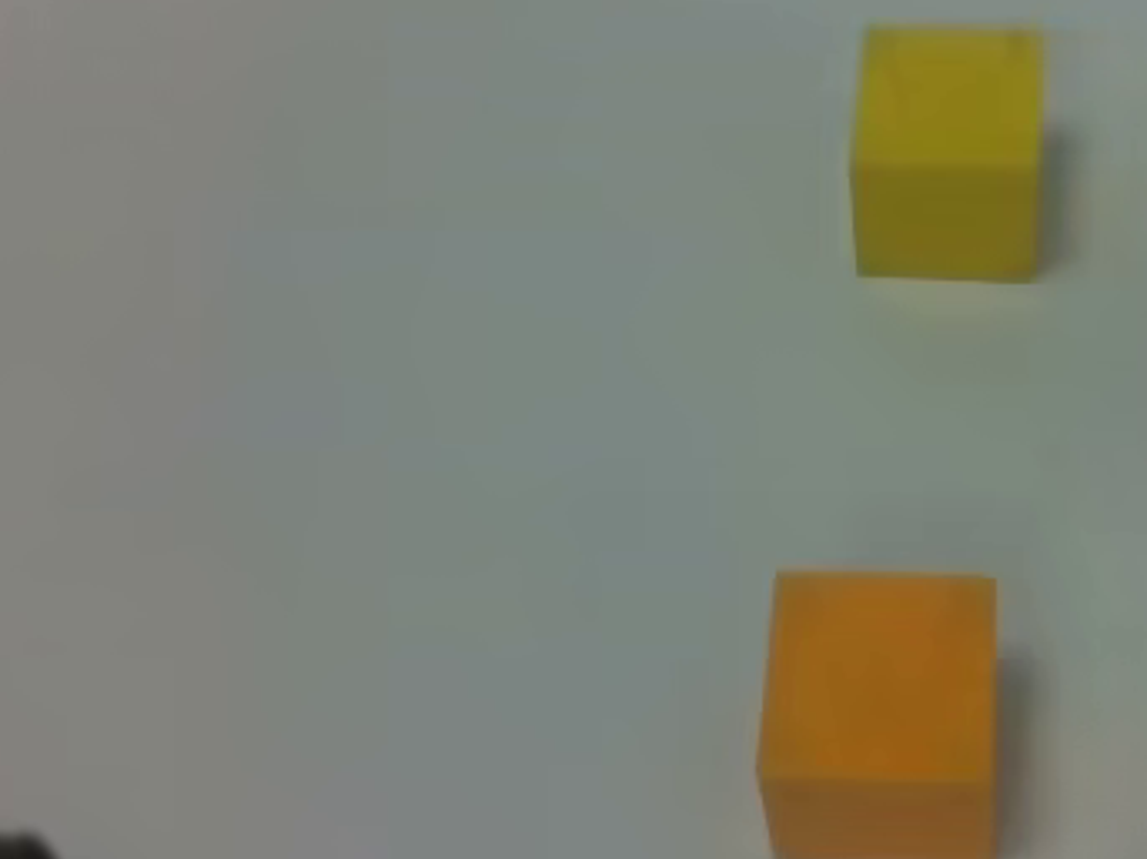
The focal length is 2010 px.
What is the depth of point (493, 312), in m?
0.455
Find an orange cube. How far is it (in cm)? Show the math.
Pixel: (884, 713)
Edges: (764, 721), (998, 721)
Apparent size = 998 - 764 = 234 px
Real size: about 4.1 cm
Depth = focal length * real size / apparent size = 2010 * 4.1 / 234 = 35.2 cm
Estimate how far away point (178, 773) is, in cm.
39.1
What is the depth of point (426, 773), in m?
0.387
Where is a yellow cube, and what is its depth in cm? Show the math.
Pixel: (954, 148)
Edges: (944, 278), (949, 27)
Apparent size = sqrt((949 - 944)^2 + (278 - 27)^2) = 251 px
Real size: about 5.5 cm
Depth = focal length * real size / apparent size = 2010 * 5.5 / 251 = 44.0 cm
